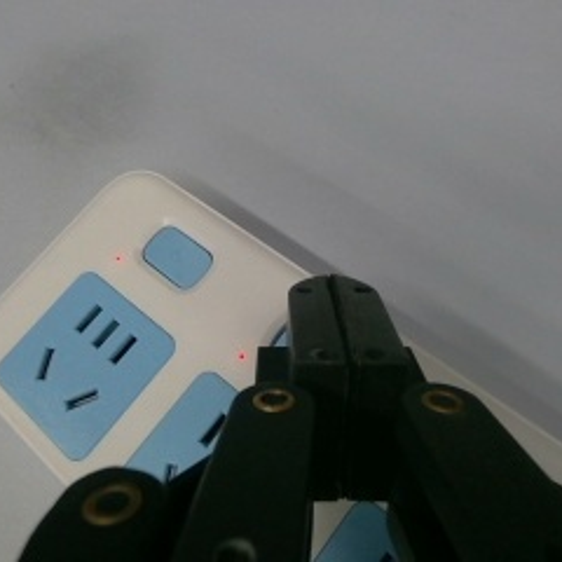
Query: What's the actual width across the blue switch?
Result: 11 mm
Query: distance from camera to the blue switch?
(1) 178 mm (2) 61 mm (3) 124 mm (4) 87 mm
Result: (3)
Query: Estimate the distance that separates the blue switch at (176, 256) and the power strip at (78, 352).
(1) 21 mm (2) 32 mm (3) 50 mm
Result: (2)
